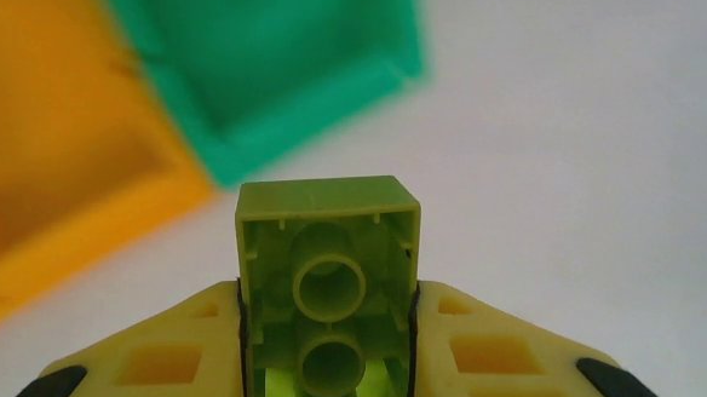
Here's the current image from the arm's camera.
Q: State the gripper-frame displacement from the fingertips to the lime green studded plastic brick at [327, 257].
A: 0.0 in left, 0.8 in up, 0.3 in back.
